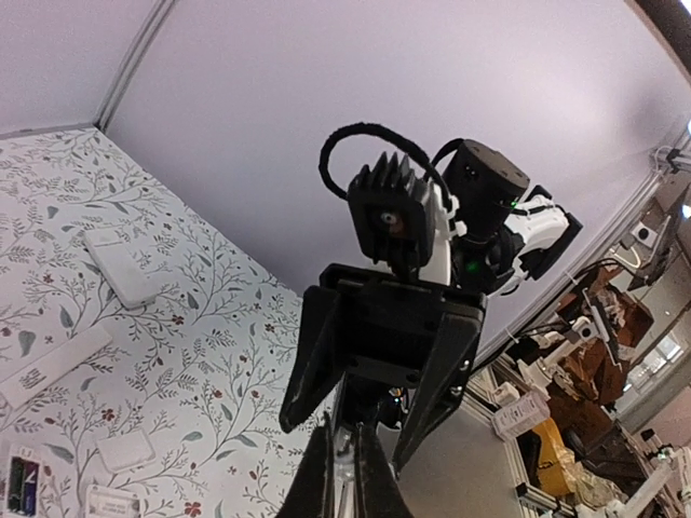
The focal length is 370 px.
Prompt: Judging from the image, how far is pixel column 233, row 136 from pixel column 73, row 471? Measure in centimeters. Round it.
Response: Just about 63 centimeters.

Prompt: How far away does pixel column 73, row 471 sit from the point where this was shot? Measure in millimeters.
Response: Roughly 221 millimeters.

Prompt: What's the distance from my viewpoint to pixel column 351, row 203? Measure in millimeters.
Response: Depth: 167 millimeters.

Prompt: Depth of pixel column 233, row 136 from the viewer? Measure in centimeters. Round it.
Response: About 69 centimeters from the camera.

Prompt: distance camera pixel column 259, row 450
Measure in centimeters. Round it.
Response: Looks like 38 centimeters.

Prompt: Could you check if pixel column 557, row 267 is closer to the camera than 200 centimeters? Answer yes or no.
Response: yes

